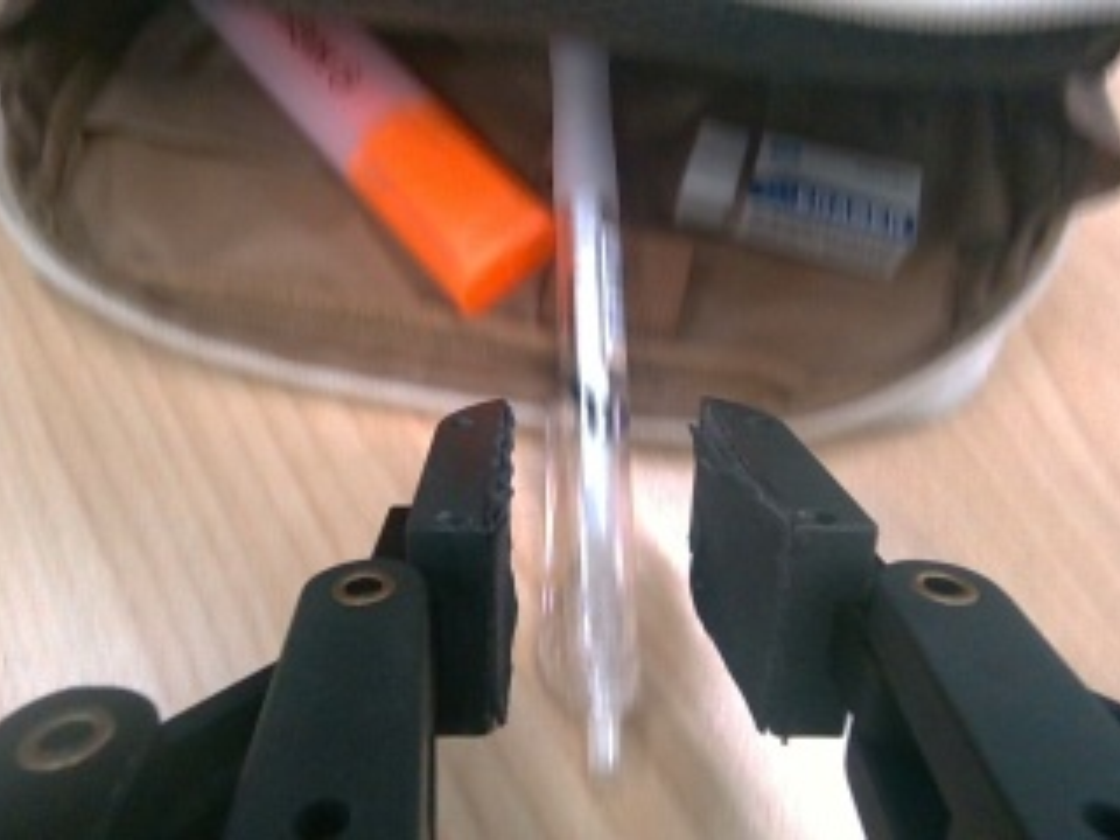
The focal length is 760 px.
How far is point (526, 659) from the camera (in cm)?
13.0
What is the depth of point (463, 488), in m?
0.08
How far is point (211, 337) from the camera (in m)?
0.15
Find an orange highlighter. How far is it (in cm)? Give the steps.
Position in the image: (453, 204)
Edge pixels: (332, 167), (421, 88)
Apparent size = √((421 − 332)² + (167 − 88)²) = 119 px
Real size ≈ 2.3 cm
Depth = focal length × real size / apparent size = 760 × 2.3 / 119 = 14.7 cm
